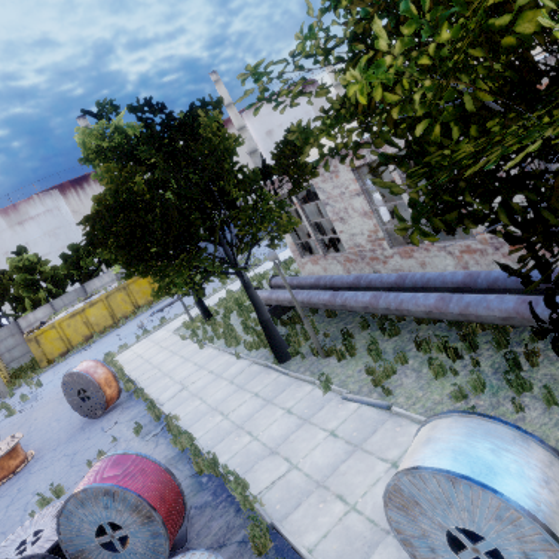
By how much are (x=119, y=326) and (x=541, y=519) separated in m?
34.5

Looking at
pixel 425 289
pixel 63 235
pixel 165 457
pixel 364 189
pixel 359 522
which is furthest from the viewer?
pixel 63 235

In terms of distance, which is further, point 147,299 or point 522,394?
point 147,299

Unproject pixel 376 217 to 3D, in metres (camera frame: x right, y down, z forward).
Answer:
(3.36, -2.18, 16.14)

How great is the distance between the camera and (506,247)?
12.4 meters

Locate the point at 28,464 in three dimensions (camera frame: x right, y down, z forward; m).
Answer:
(-8.95, 6.46, 18.32)

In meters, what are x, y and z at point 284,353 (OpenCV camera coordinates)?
(0.18, 2.16, 15.08)

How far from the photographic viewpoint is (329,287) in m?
16.3

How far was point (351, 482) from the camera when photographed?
8929mm

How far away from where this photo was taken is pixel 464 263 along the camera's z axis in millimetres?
13936

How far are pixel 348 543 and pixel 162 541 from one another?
10.9ft

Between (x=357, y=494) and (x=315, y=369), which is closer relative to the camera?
(x=357, y=494)

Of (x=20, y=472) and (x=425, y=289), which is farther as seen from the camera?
(x=20, y=472)

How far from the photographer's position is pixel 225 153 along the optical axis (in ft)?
36.5

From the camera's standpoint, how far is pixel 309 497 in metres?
9.14

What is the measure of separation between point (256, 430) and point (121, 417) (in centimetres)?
783

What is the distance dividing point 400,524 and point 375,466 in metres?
3.06

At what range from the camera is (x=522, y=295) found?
32.3 ft

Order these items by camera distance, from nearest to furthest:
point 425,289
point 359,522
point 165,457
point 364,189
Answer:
point 359,522 → point 425,289 → point 165,457 → point 364,189

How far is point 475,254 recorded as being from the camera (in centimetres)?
1342

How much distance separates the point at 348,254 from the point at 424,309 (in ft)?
25.9

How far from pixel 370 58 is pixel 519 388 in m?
7.27

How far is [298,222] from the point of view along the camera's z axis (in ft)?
45.2
